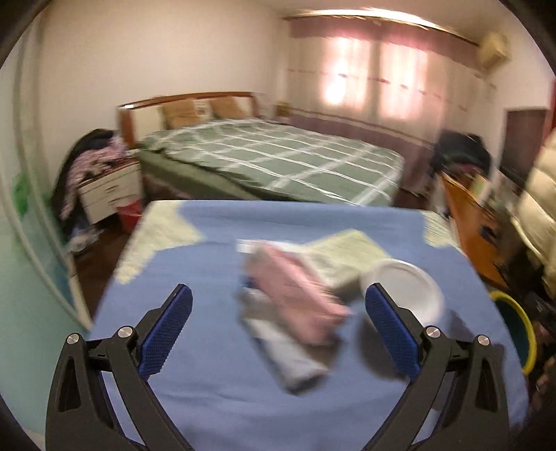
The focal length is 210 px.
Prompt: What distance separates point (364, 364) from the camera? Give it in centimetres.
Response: 17.1 cm

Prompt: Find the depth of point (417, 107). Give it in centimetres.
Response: 200.7 cm

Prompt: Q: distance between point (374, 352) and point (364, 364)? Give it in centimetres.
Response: 1.9 cm

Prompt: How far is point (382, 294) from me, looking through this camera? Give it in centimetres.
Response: 9.0 cm

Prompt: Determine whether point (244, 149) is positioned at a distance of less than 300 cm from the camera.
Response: yep

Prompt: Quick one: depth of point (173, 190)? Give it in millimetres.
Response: 1323 mm

